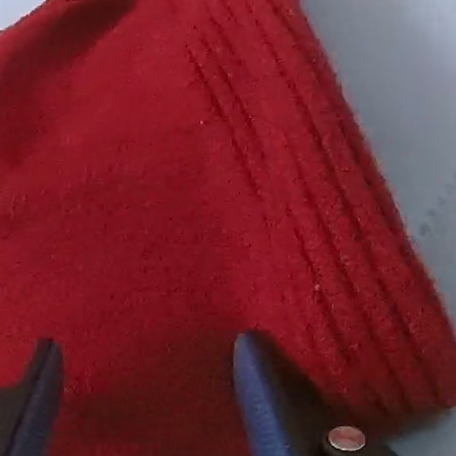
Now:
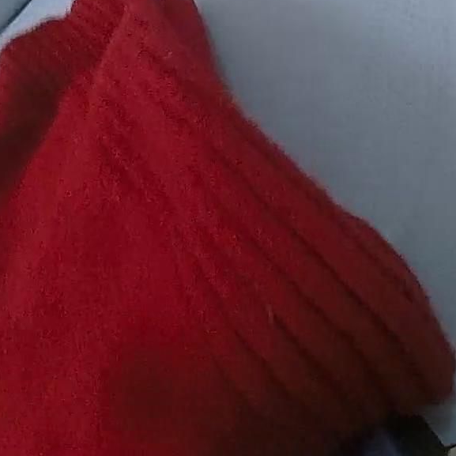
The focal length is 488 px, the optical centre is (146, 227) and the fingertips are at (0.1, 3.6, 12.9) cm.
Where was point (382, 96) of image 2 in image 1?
[442, 102]
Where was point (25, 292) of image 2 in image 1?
[64, 165]
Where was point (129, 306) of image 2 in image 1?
[177, 223]
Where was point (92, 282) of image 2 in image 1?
[142, 186]
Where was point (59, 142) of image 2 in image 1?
[133, 36]
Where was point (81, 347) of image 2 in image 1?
[117, 243]
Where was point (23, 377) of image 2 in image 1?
[40, 243]
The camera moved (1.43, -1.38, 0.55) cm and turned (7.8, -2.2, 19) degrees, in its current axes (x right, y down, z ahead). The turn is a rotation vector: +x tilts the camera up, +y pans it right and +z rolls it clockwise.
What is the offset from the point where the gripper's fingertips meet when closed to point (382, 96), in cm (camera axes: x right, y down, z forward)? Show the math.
Match in image 1: (442, 102)
Lens distortion: too large to triangulate
Depth by eye ≈ 13.2 cm
Right of the camera ≈ 7.1 cm
Down from the camera ≈ -4.0 cm
From the fingertips = (right, down, depth) - fingertips = (7.1, -4.0, 13.2) - (0.1, 3.6, 12.9) = (7.0, -7.6, 0.3) cm
Would the fingertips close on that exact spot? no
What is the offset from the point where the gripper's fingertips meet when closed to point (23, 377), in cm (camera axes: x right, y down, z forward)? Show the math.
Match in image 1: (40, 243)
Lens distortion: too large to triangulate
Depth by eye ≈ 14.6 cm
Right of the camera ≈ -3.9 cm
Down from the camera ≈ 4.8 cm
From the fingertips = (right, down, depth) - fingertips = (-3.9, 4.8, 14.6) - (0.1, 3.6, 12.9) = (-4.0, 1.2, 1.7) cm
Would the fingertips close on that exact spot? maybe
